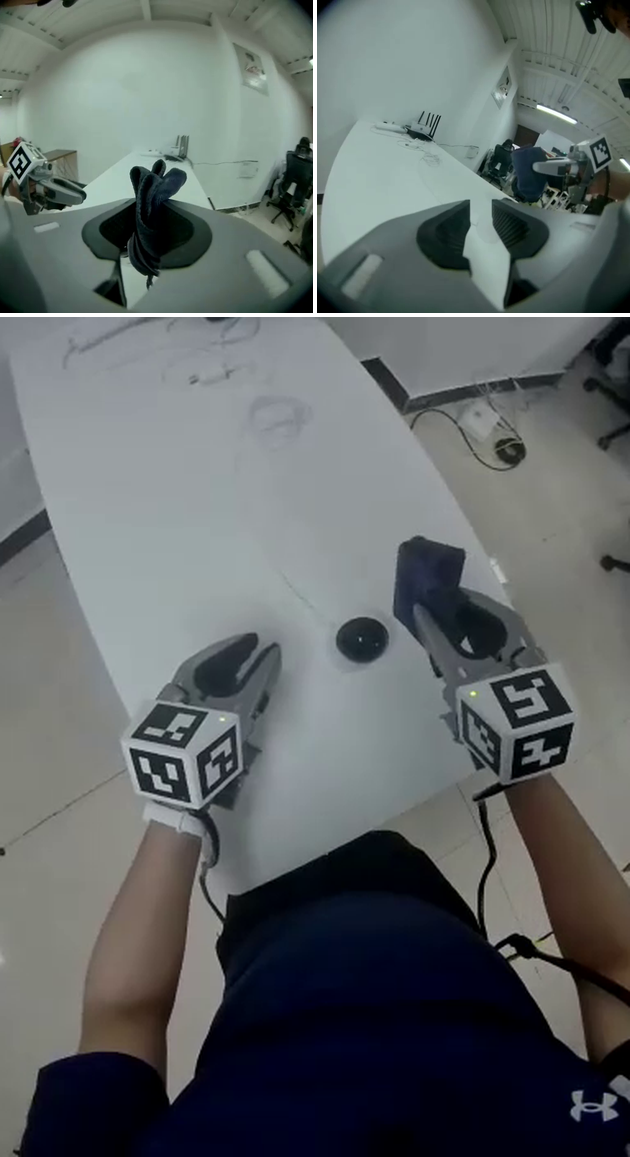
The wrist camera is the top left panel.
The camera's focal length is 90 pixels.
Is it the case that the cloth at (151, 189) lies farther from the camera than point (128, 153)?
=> Nope.
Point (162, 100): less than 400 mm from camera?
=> Nope.
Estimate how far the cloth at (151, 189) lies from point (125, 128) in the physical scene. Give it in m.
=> Approx. 1.038 m.
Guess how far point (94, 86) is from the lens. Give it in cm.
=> Approx. 84.5 cm.
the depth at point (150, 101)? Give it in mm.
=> Approx. 898 mm.
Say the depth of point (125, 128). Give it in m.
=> Approx. 0.995 m.
